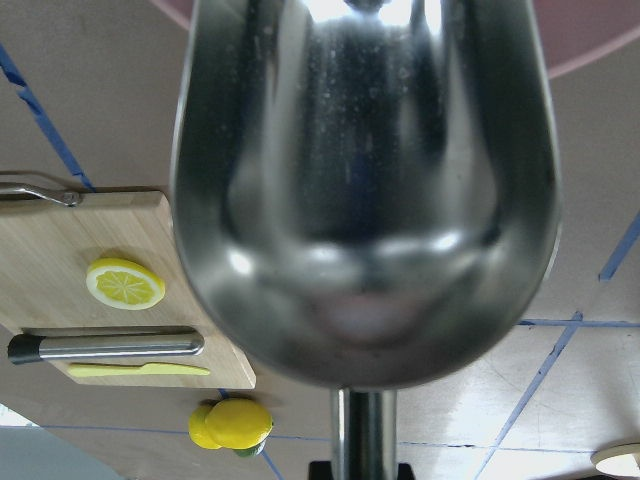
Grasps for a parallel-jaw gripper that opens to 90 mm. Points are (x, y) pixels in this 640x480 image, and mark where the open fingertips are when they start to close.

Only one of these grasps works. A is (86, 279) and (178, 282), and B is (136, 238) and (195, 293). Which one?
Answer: A

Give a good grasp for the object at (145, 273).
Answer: [[79, 259], [179, 291]]

